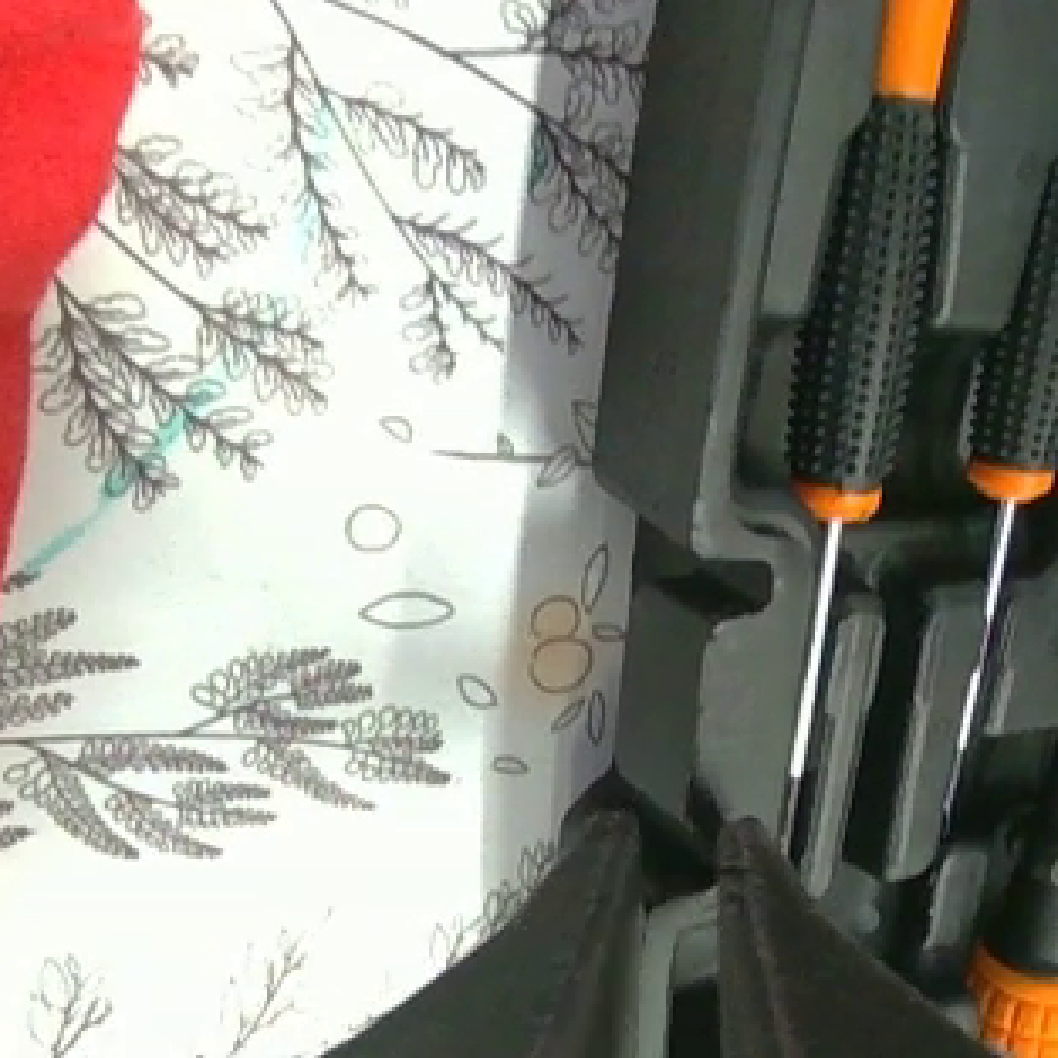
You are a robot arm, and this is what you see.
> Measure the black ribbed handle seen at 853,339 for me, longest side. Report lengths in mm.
42 millimetres.
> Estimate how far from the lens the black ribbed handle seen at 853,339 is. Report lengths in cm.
Roughly 14.5 centimetres from the viewpoint.
